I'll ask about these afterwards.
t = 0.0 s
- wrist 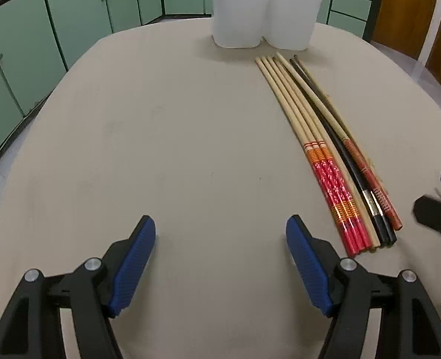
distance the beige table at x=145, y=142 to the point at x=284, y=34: 23.6 cm
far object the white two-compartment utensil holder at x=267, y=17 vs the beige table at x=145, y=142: the white two-compartment utensil holder
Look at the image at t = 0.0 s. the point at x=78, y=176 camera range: 14.7 cm
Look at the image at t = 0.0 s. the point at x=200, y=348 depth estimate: 8.9 cm
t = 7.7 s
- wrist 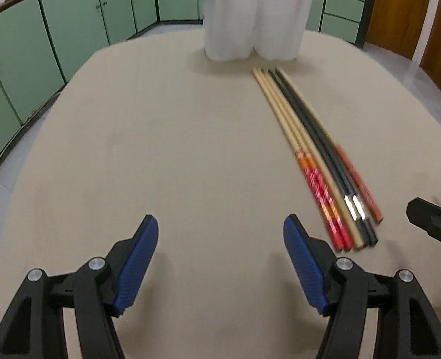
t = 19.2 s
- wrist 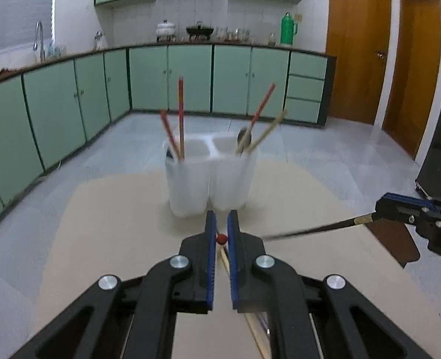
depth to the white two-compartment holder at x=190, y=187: 35.6 cm
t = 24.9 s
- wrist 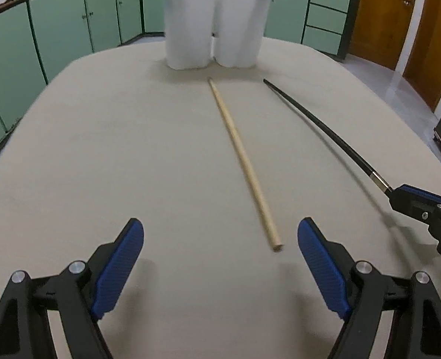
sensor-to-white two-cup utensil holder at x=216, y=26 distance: 26.2 cm
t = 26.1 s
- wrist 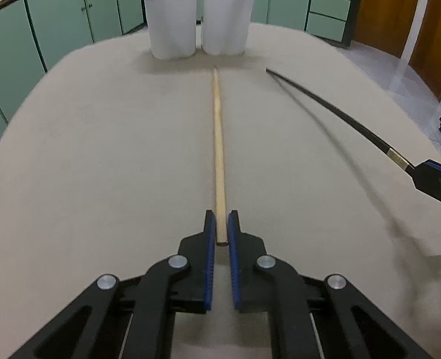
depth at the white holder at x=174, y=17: 23.2 cm
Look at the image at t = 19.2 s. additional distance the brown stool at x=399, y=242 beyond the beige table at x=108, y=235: 29.8 cm
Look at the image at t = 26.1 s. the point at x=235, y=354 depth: 9.5 cm
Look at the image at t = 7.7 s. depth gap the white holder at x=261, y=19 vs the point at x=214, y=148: 5.5 cm
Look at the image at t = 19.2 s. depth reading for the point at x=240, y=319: 24.6 cm
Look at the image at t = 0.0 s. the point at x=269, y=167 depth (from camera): 15.1 cm
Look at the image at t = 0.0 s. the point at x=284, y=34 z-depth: 25.4 cm
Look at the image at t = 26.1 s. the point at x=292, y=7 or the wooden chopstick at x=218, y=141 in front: the wooden chopstick at x=218, y=141
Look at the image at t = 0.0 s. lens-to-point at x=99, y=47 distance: 29.7 cm
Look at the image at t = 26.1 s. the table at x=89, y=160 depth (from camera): 17.3 cm
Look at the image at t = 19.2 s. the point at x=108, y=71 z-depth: 177.9 cm
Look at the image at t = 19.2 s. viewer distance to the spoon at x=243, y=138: 38.3 cm
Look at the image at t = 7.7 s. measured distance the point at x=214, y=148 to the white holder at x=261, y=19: 19.9 cm
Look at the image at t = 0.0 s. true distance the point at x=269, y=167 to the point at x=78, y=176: 13.8 cm
